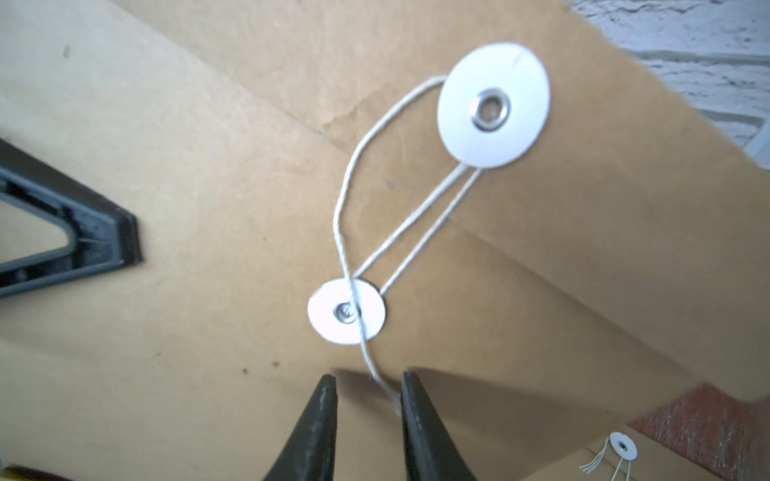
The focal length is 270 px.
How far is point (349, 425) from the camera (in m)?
0.113
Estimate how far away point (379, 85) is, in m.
0.068
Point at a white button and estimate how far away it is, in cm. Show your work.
Position in the image: (498, 79)
Edges: (438, 105), (549, 105)
Size in pixels = 549 - 438 = 111 px
Real size ≈ 2.6 cm
Distance from the camera = focal length · real size / size in pixels = 270 · 2.6 / 111 = 6.3 cm
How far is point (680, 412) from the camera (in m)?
0.318
